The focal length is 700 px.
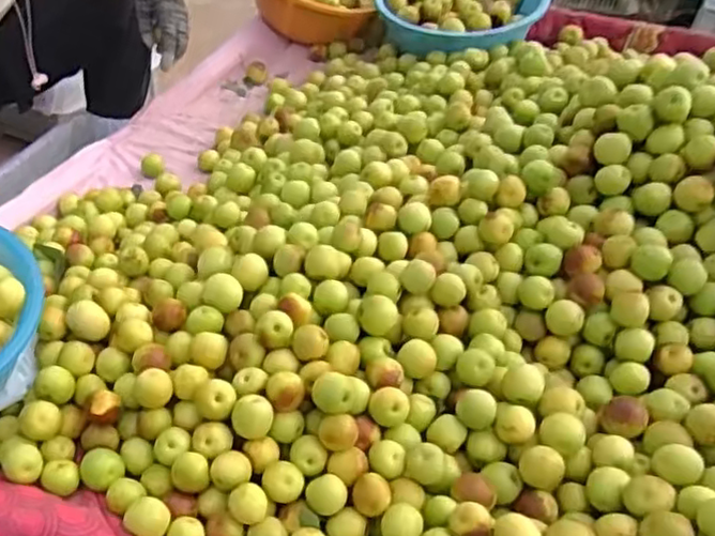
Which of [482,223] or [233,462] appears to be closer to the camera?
[233,462]

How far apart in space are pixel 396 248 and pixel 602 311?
0.206 m

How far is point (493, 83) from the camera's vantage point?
1097mm

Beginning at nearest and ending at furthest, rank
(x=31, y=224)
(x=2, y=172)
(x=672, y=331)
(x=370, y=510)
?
(x=370, y=510) < (x=672, y=331) < (x=31, y=224) < (x=2, y=172)

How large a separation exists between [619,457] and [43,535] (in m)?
0.460

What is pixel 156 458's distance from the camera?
56.0 cm

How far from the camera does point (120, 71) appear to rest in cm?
129.6

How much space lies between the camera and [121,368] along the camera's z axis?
617 mm

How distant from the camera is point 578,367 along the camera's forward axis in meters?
0.725

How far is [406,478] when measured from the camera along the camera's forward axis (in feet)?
1.871

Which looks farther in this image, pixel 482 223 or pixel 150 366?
pixel 482 223

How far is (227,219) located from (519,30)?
0.655 m

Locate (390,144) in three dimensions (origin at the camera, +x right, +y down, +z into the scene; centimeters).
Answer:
(3.7, -15.2, 92.7)

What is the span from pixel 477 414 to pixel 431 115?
0.517 m

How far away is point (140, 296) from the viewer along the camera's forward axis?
69.5cm

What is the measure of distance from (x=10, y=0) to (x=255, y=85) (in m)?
0.405

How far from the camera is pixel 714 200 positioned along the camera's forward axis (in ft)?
2.568

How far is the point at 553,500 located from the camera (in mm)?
572

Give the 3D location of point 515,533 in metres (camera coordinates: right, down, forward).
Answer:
(0.115, 0.196, 0.522)

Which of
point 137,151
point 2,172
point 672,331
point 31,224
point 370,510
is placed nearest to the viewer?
point 370,510

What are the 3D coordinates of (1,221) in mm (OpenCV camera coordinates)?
(-443, -59, 833)

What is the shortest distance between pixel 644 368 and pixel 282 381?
0.343 metres

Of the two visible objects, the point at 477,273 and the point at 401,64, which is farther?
the point at 401,64
